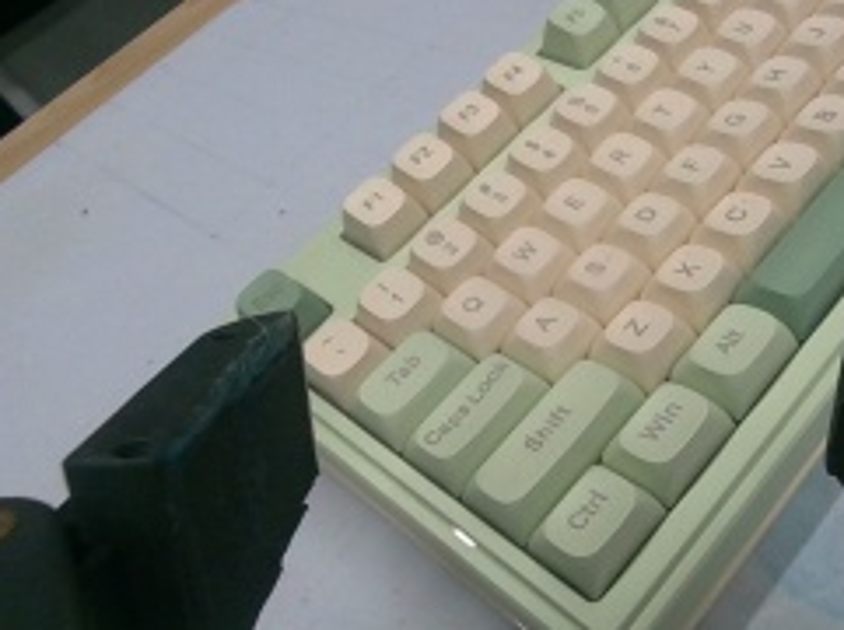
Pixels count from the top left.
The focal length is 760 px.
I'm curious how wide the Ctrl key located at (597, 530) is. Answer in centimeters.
2.2cm
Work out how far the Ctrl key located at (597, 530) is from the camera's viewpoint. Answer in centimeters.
14.2cm
